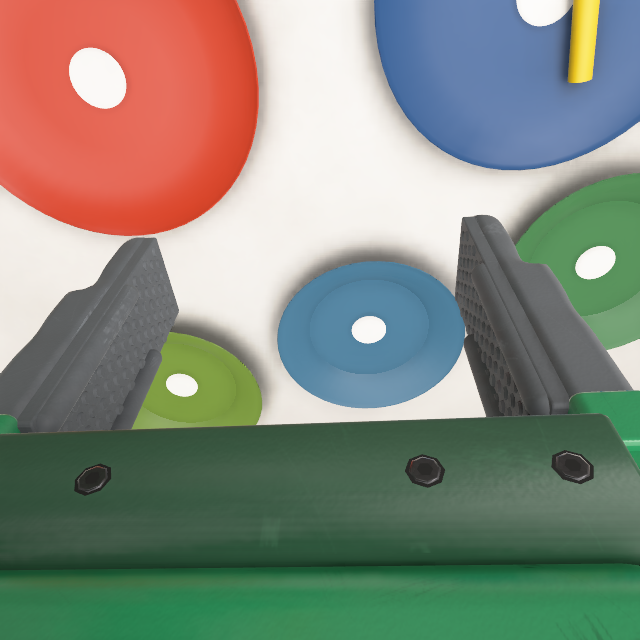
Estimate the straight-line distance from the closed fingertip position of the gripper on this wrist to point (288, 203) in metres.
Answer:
0.44

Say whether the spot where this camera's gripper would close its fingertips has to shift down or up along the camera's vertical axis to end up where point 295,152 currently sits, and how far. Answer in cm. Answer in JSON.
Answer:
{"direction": "up", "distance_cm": 17.0}

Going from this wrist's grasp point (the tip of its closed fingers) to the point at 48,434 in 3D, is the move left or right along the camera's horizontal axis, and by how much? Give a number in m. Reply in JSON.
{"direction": "left", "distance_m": 0.037}

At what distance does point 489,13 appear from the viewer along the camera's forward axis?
458 millimetres

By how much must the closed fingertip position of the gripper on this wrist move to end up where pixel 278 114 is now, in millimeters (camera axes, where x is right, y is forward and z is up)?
(-41, 364, 202)

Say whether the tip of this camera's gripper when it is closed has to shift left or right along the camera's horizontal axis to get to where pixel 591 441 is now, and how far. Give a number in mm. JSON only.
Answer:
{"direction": "right", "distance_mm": 38}

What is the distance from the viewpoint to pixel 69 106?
509mm

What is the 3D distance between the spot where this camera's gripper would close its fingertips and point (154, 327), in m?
0.05

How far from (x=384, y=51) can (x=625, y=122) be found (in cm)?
26.1

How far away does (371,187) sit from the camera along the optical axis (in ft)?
1.85

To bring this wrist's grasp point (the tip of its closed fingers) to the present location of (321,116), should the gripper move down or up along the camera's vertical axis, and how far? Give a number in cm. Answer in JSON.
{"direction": "up", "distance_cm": 20.0}

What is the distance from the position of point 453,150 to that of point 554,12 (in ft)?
0.48

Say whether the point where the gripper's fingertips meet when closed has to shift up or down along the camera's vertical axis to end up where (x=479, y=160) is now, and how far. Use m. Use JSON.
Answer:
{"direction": "up", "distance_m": 0.155}

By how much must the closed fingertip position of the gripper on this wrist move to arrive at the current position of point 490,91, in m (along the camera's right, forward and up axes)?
(0.178, 0.344, 0.217)

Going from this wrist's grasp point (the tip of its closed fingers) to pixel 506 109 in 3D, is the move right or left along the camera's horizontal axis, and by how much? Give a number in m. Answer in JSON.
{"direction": "right", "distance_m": 0.198}

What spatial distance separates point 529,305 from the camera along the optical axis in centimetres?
10.2

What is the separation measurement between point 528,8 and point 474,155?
136 mm

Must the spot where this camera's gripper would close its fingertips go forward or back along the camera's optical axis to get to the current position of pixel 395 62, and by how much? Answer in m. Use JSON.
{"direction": "forward", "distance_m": 0.317}

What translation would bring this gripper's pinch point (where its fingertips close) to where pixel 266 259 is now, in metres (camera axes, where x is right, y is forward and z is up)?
(-0.065, 0.467, 0.061)

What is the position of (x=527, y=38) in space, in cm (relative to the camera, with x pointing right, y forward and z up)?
(20.1, 47.0, 27.3)
